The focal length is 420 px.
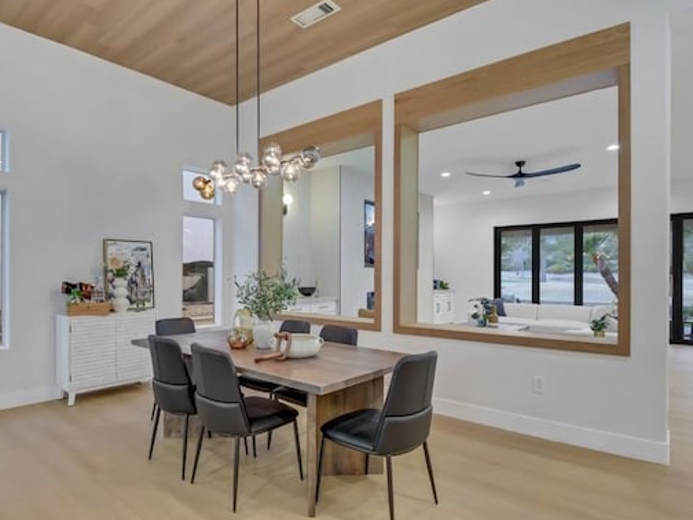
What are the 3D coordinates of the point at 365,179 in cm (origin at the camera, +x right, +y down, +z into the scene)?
(31, -142, 759)

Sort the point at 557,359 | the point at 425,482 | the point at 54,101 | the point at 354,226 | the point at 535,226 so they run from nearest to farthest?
the point at 425,482, the point at 557,359, the point at 54,101, the point at 354,226, the point at 535,226

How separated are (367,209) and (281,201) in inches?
94.1

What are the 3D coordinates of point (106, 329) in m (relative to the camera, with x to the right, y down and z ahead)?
(-2.42, 0.70, 4.12)

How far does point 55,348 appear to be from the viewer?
4042 millimetres

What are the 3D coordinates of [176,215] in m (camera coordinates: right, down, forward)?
(-2.09, -0.54, 5.10)

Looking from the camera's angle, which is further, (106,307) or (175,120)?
(175,120)

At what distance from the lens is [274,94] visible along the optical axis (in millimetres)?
5332

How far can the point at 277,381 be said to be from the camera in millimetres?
2162

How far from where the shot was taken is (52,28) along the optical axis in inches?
153

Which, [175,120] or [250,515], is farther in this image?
[175,120]

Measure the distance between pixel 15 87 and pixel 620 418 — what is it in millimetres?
5776

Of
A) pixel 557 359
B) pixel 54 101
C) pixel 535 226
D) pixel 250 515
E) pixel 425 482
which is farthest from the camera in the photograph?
pixel 535 226

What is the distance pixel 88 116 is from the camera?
172 inches

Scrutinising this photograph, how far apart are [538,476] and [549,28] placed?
3.19 metres

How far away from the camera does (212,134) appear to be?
5538 millimetres

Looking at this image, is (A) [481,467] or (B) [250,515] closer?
(B) [250,515]

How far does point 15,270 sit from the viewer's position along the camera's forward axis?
12.5 ft

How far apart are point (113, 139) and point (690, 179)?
30.4 ft

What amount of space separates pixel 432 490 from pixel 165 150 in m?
4.60

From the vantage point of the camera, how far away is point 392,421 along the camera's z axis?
2.02 meters

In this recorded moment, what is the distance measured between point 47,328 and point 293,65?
3.73 meters

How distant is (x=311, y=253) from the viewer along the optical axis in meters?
7.37
